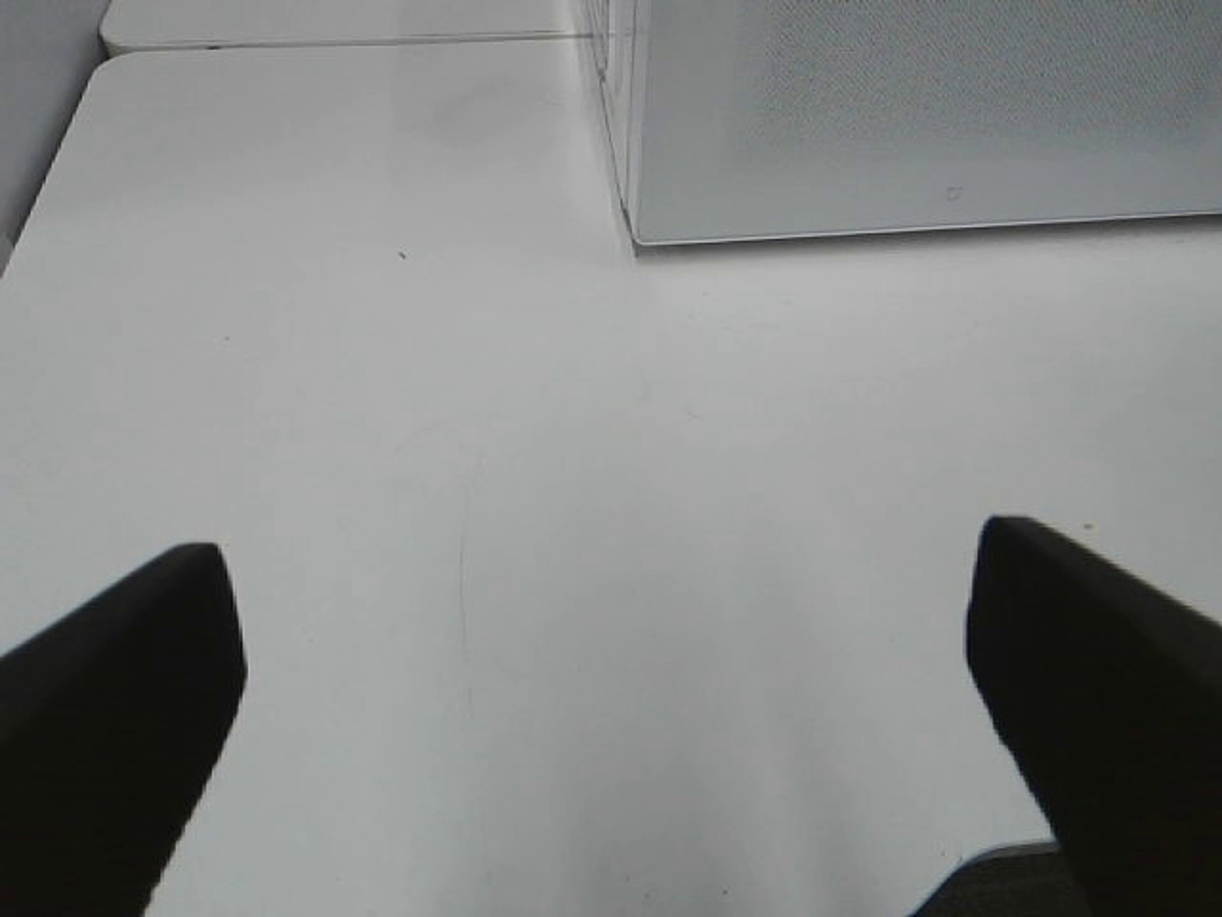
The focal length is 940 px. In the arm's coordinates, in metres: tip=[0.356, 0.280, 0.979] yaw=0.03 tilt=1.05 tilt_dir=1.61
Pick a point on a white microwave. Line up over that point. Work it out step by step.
White microwave: at (770, 119)
Going straight down, the gripper lands: below the image
Gap right in the image ≈ 0.083 m
Gap up in the image ≈ 0.357 m
Image right, in the arm's axes = (cos(yaw), sin(yaw)) = (cos(0.03), sin(0.03)) = (1.000, 0.030)
Image up, in the arm's axes = (-sin(yaw), cos(yaw)) = (-0.030, 1.000)
Move = gap right * image right + gap up * image up = 0.083 * (1.000, 0.030) + 0.357 * (-0.030, 1.000) = (0.072, 0.359) m
Target = tip + move = (0.356, 0.280) + (0.072, 0.359) = (0.428, 0.639) m
Distance to move = sqrt(0.072^2 + 0.359^2) = 0.366 m
Already lined up (within 0.02 m)? 0.366 >= 0.02, so no
